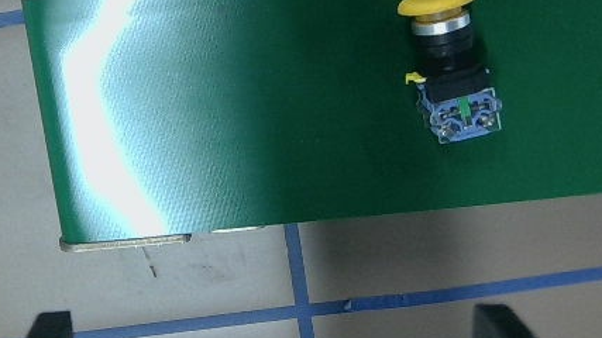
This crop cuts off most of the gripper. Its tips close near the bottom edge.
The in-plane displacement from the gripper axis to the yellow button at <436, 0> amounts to 10.2 cm to the right and 8.2 cm up.
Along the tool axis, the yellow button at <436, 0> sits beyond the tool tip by 19.8 cm.
